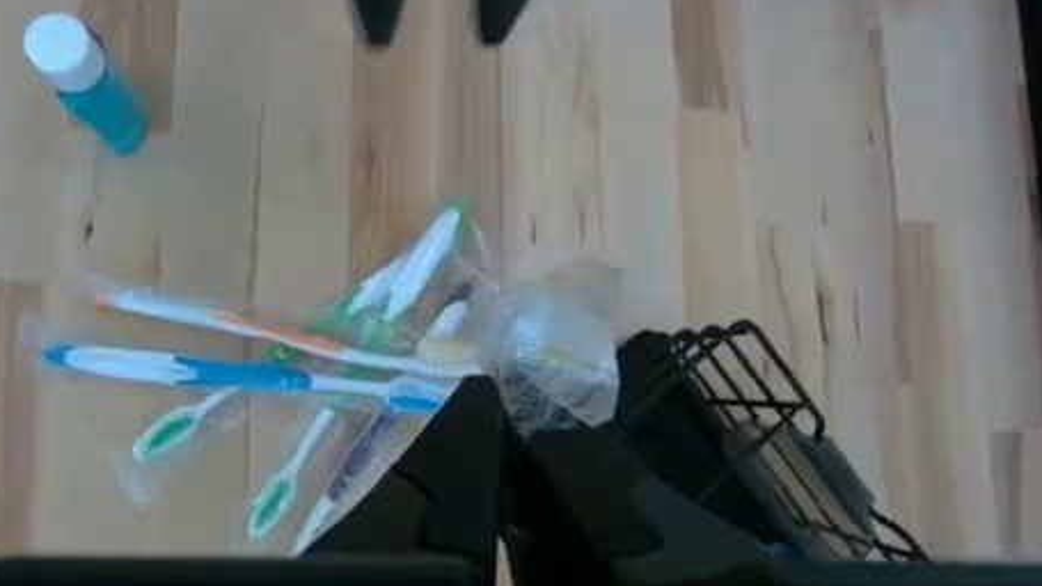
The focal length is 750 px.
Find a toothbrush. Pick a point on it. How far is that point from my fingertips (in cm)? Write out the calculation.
Where the fingertips would meet: pixel (499, 407), depth ≈ 10.9 cm
Toothbrush: pixel (275, 495), depth ≈ 33.9 cm
Forward = object depth − fingertip depth = 33.9 − 10.9 = 23.0 cm
Right of the fingertips ≈ -7.9 cm
Down from the fingertips ≈ 8.0 cm
Distance = √(forward² + right² + down²) = √(23.0² + (-7.9)² + 8.0²) = 25.6 cm
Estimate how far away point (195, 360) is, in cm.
33.6
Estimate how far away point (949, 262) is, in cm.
41.8
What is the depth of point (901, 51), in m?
0.434
